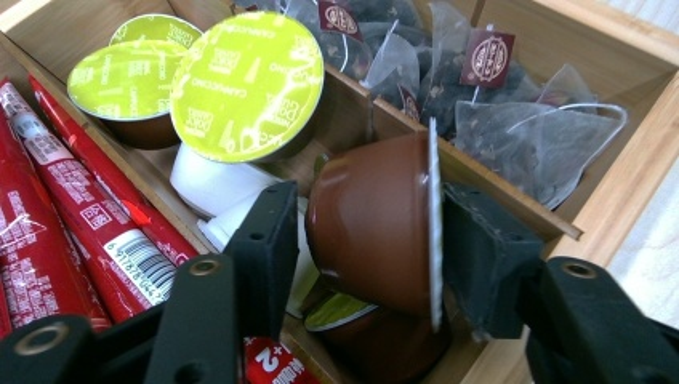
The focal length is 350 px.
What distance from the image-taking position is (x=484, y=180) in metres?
0.10

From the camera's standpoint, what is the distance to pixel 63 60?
0.16 metres

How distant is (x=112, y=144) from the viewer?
0.395 ft

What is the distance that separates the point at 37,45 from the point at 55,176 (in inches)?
3.00

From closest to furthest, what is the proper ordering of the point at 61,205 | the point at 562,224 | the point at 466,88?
the point at 562,224 → the point at 61,205 → the point at 466,88

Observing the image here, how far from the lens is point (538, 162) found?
0.12 metres

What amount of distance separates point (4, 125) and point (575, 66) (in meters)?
0.20

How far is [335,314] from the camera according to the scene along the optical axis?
110 mm

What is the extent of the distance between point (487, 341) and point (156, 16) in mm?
183

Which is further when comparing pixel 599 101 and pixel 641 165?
pixel 599 101

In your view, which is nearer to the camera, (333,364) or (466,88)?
(333,364)

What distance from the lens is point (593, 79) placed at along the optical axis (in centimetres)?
12.6

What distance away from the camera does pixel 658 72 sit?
0.366 feet

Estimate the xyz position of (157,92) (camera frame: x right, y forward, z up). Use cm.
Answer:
(-7.4, 14.1, 4.1)

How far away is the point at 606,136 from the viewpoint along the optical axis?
0.370 feet

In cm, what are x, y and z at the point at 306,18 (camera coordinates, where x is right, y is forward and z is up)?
(-1.4, 14.4, 7.2)

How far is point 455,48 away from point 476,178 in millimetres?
63
